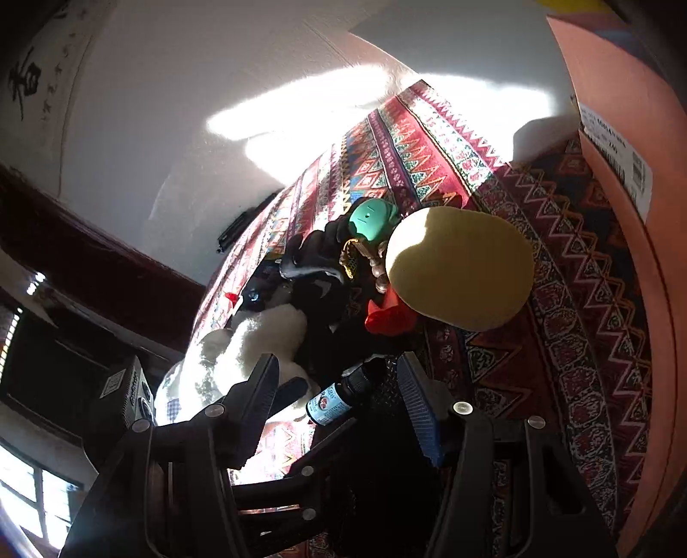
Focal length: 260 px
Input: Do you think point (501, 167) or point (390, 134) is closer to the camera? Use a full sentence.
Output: In this photo, of point (501, 167) and point (390, 134), the one closer to the camera is point (501, 167).
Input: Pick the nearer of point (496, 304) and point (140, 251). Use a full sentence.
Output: For point (496, 304) versus point (140, 251), closer to the camera is point (496, 304).
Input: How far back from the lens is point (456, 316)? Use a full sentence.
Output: Point (456, 316) appears at a camera distance of 15.2 cm.
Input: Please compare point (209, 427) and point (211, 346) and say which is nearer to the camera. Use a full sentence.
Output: Of point (211, 346) and point (209, 427), the one nearer the lens is point (209, 427).
